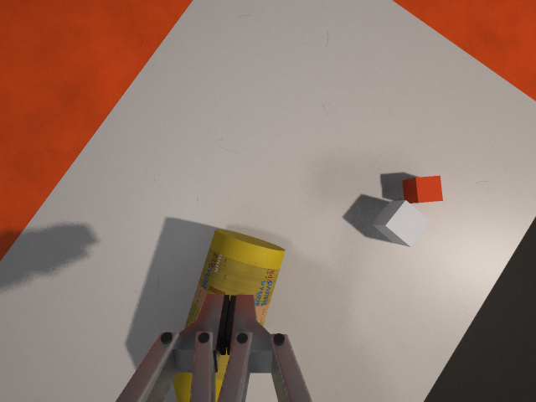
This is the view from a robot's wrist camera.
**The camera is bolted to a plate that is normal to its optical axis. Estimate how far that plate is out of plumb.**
86 deg

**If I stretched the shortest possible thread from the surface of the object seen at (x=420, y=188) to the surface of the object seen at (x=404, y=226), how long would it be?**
0.3 inches

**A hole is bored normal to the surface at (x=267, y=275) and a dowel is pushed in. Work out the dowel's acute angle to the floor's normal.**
42 deg

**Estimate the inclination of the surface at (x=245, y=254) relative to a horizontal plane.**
1 deg

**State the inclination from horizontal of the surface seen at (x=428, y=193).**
0 deg

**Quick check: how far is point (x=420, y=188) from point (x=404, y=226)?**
1.6 inches

